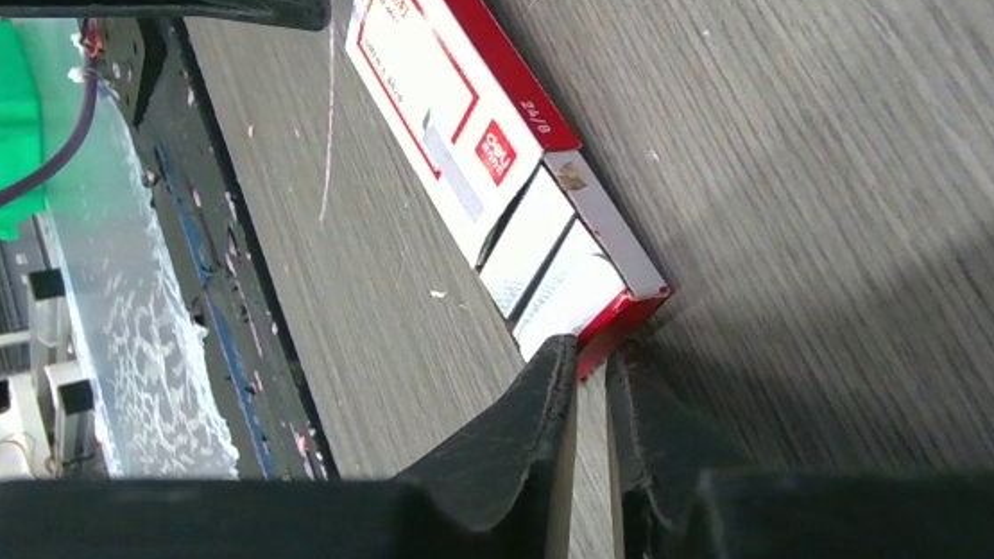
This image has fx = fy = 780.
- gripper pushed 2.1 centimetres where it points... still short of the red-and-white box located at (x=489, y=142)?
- Yep
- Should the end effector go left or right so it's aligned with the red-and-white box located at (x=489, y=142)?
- Left
